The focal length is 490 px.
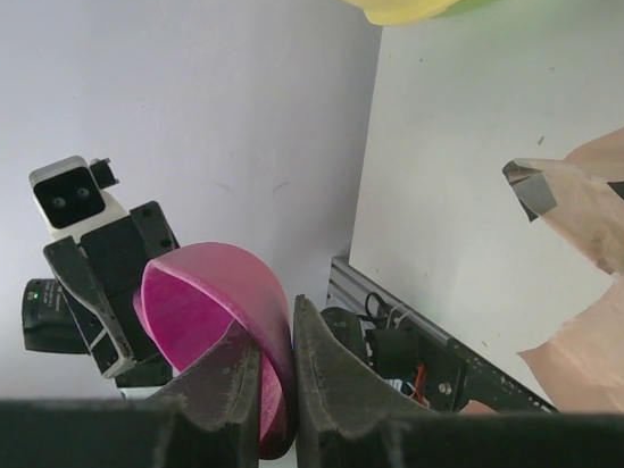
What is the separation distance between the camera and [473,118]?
55.3cm

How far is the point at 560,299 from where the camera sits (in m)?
0.424

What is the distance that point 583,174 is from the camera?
0.896 ft

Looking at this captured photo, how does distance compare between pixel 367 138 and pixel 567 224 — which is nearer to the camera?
pixel 567 224

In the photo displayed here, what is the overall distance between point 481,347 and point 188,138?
53.3cm

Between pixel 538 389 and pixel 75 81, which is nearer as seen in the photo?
pixel 538 389

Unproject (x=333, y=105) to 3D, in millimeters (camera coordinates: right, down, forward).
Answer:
(35, -217, 838)

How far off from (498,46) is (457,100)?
77 mm

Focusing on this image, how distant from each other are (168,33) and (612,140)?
2.141ft

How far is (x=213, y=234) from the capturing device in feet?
2.722

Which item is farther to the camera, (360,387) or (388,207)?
(388,207)

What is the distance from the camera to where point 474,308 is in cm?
53.0

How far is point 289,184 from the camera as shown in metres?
0.849

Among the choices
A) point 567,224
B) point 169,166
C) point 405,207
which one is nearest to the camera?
point 567,224

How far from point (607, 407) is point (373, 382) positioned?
0.141 m

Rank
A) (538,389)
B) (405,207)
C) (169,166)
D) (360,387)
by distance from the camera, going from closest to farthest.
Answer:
(360,387) < (538,389) < (405,207) < (169,166)

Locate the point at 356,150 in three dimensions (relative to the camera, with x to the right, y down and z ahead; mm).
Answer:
(76, -146, 870)

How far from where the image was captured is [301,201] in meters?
0.864

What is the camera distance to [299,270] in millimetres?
894

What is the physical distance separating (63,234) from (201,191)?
1.514 feet

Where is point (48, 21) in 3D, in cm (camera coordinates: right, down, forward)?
(-37.6, -30.4, 68.3)

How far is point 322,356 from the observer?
0.096 meters
